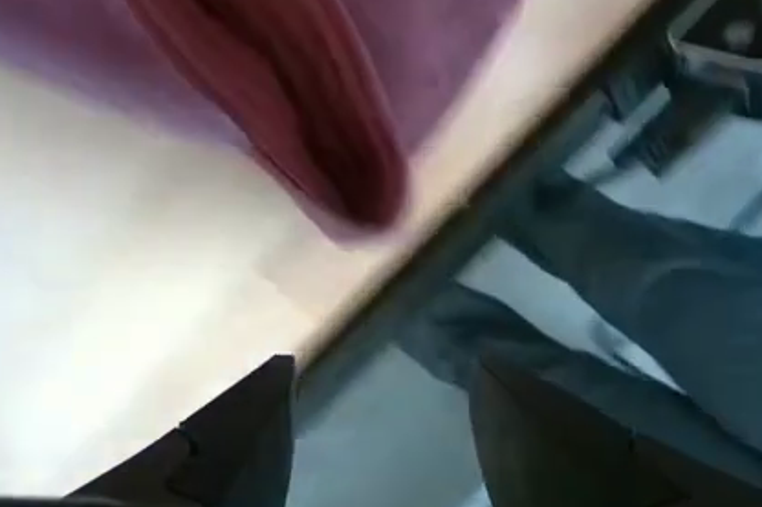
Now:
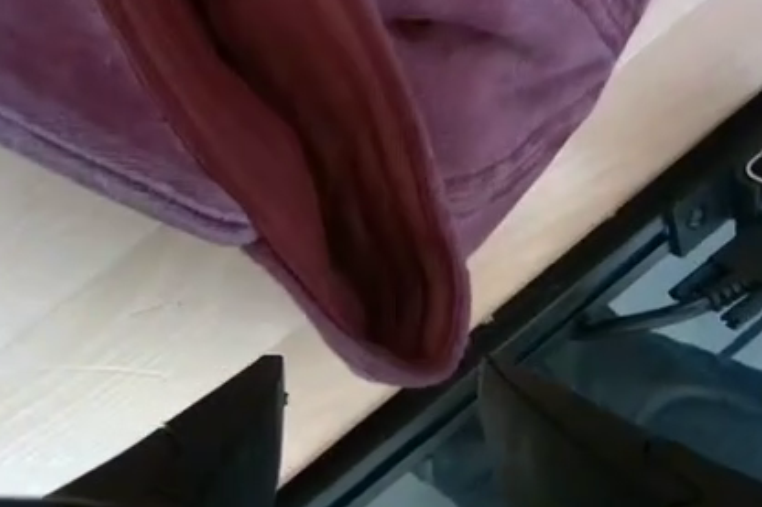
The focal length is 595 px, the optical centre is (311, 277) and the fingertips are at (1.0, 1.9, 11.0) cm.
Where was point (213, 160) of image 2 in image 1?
[211, 91]
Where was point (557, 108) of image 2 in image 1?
[484, 16]
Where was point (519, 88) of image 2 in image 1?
[451, 3]
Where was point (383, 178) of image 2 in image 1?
[340, 92]
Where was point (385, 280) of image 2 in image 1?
[355, 169]
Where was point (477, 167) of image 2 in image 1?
[424, 72]
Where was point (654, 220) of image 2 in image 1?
[595, 93]
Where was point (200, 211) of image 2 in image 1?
[208, 131]
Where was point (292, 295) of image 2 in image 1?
[283, 186]
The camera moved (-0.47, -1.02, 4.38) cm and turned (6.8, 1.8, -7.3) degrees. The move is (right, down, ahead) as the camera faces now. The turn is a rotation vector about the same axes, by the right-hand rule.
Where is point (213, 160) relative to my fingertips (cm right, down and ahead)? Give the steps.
Match in image 1: (211, 91)
Lens distortion: small, but there's too little parallax to triangulate reliably
Depth by eye: about 9.5 cm
Right of the camera = (x - centre x) * depth / focal length = (213 - 311) * 9.5 / 595 = -1.6 cm
Down from the camera = (y - centre y) * depth / focal length = (160 - 277) * 9.5 / 595 = -1.9 cm
Offset = (right, down, depth) - fingertips = (-1.6, -1.9, 9.5) - (1.0, 1.9, 11.0) = (-2.6, -3.8, -1.5) cm
Would the fingertips close on that exact spot? no
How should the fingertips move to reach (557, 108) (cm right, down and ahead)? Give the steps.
Match in image 1: (484, 16)
Lens distortion: small
Corrected for the turn = (484, 16) rotated by (-6.8, -1.8, 7.3) degrees = (483, 119)
Disparity in x = 483 - 557 = -74 px
Pixels from centre = 483 - 311 = 172 px
Depth = (focal length * move right - pixels from centre * move ahead) / disparity = (595 * (-0.47) - 172 * 4.38) / (-74) = (-279.65 - 753.36) / (-74) = -1033.01 / (-74) = 14.0 cm
Right of the camera = (x - centre x) * depth / focal length = (557 - 311) * 14.0 / 595 = 5.8 cm
Down from the camera = (y - centre y) * depth / focal length = (108 - 277) * 14.0 / 595 = -4.0 cm
Offset = (right, down, depth) - fingertips = (5.8, -4.0, 14.0) - (1.0, 1.9, 11.0) = (4.8, -5.9, 3.0) cm
Would the fingertips close on that exact spot? no
